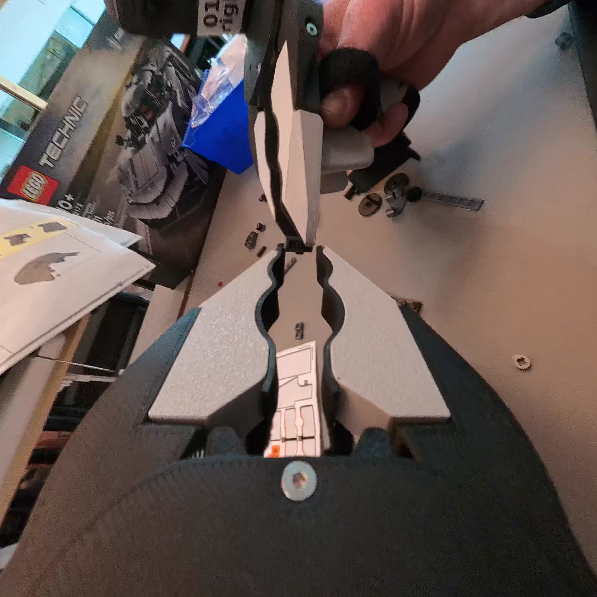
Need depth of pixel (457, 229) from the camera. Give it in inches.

8.3 inches.

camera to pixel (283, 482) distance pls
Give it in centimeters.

5.2 centimeters.

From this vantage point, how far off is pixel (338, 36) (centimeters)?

16.2 centimeters.

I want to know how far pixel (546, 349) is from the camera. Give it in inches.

6.2 inches.

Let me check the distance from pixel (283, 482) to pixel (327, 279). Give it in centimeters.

7.4 centimeters.

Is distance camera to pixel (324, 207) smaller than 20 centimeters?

No.

